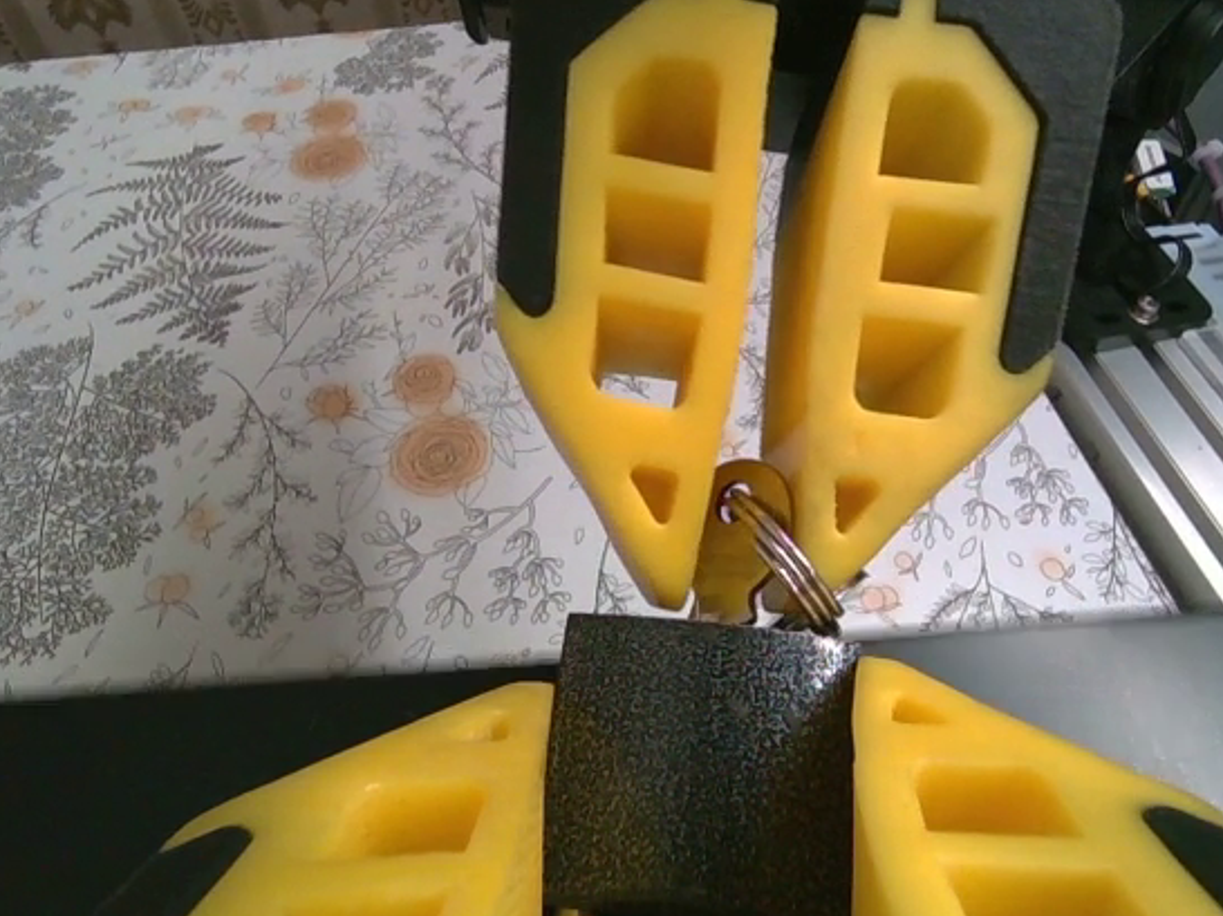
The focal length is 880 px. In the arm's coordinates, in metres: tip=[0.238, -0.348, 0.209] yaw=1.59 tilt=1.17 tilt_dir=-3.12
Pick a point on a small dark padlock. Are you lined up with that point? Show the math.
Small dark padlock: pixel (702, 780)
Where the gripper would land, going straight down: (691, 719)
Gap right in the image ≈ 0.001 m
Gap up in the image ≈ -0.009 m
Image right, in the arm's axes = (cos(yaw), sin(yaw)) = (cos(1.59), sin(1.59)) = (-0.019, 1.000)
Image up, in the arm's axes = (-sin(yaw), cos(yaw)) = (-1.000, -0.019)
Move = gap right × image right + gap up × image up = 0.001 × (-0.019, 1.000) + (-0.009) × (-1.000, -0.019) = (0.009, 0.001) m
Goal = tip + move = (0.238, -0.348) + (0.009, 0.001) = (0.247, -0.347) m
Distance to move = √(0.009² + 0.001²) = 0.009 m
Lined up (within 0.02 m)? 0.009 < 0.02, so yes
